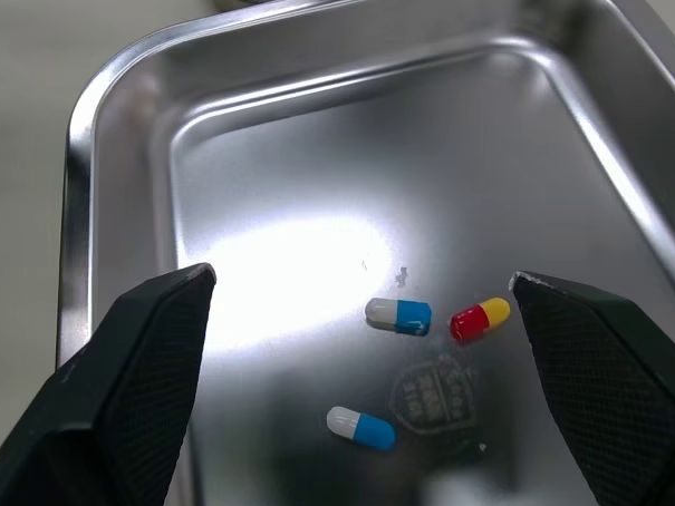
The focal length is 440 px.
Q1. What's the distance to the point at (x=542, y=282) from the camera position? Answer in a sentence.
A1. From the viewpoint of this photo, the point at (x=542, y=282) is 9.0 centimetres away.

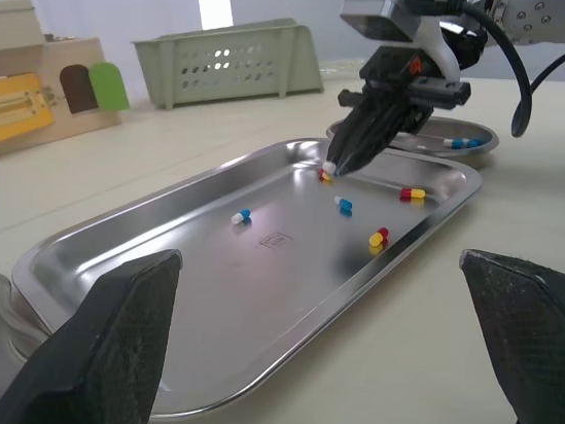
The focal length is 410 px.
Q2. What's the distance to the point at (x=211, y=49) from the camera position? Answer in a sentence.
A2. From the viewpoint of this photo, the point at (x=211, y=49) is 69.7 centimetres away.

